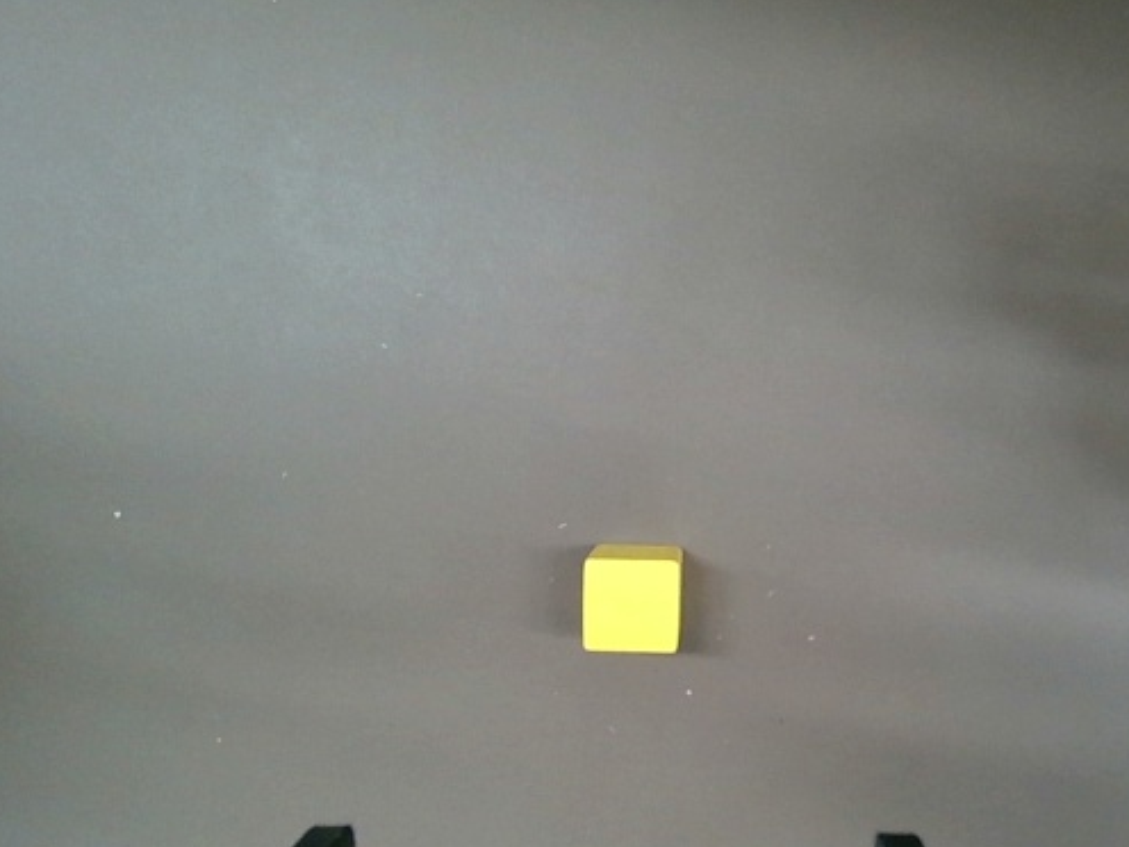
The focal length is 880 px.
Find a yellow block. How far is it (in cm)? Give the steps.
Position in the image: (633, 581)
Edge pixels: (583, 598), (679, 598)
Span in pixels = 679 - 583 = 96 px
Actual span: about 4.9 cm
Distance from the camera = focal length * actual span / span in pixels = 880 * 4.9 / 96 = 44.9 cm
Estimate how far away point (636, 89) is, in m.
0.465
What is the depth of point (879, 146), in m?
0.462
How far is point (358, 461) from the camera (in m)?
0.504
